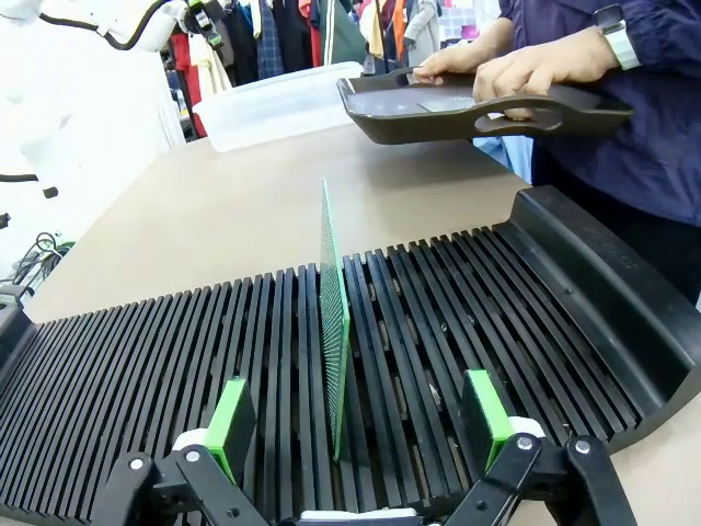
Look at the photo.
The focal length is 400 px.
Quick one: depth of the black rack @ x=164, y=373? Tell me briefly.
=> The depth of the black rack @ x=164, y=373 is 213 millimetres.
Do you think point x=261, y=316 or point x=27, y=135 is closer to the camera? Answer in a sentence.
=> Between point x=261, y=316 and point x=27, y=135, the one more in the foreground is point x=261, y=316.
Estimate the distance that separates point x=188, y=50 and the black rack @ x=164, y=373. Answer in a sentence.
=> The estimated distance from the black rack @ x=164, y=373 to point x=188, y=50 is 1965 millimetres.
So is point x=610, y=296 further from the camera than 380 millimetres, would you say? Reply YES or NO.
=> NO
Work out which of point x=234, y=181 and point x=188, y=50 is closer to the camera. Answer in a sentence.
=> Point x=234, y=181 and point x=188, y=50 differ in depth, and the closer of them is point x=234, y=181.
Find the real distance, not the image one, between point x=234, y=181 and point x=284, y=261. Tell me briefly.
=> Point x=234, y=181 and point x=284, y=261 sit about 275 millimetres from each other.
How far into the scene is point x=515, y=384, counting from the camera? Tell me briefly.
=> The image puts point x=515, y=384 at a depth of 169 millimetres.
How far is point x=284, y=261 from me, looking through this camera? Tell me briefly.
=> The range from the camera to point x=284, y=261 is 315 millimetres.
